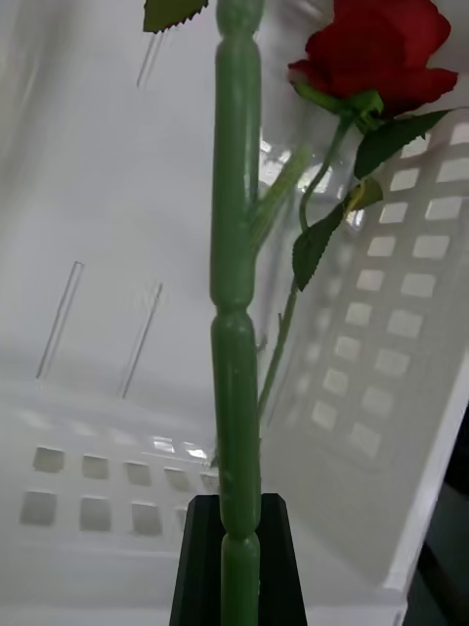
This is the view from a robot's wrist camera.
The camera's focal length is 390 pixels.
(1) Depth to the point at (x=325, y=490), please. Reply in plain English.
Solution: It's 0.247 m away.
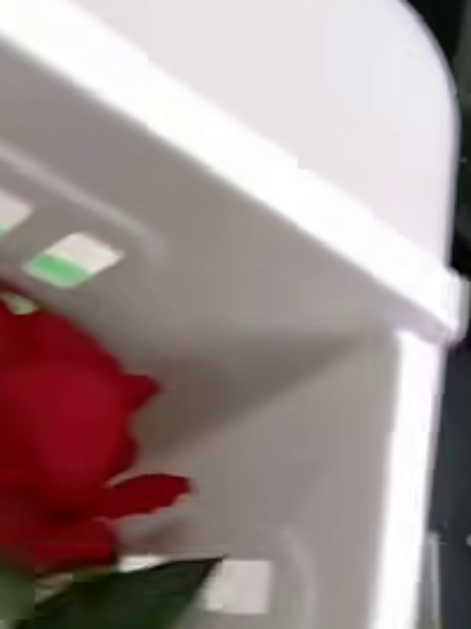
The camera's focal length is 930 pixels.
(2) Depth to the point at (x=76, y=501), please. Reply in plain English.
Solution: It's 0.203 m away.
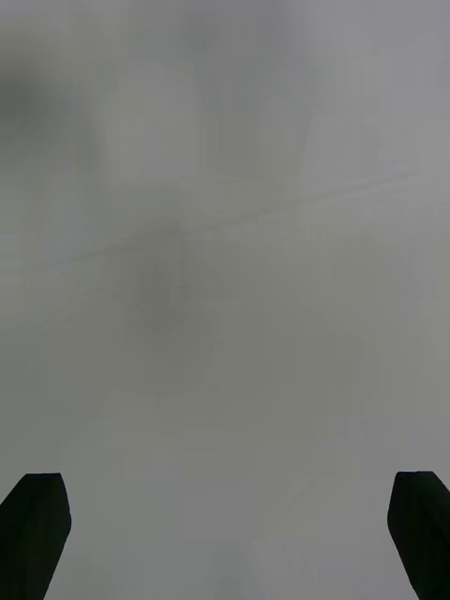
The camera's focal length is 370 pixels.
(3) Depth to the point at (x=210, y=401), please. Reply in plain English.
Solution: It's 0.302 m away.
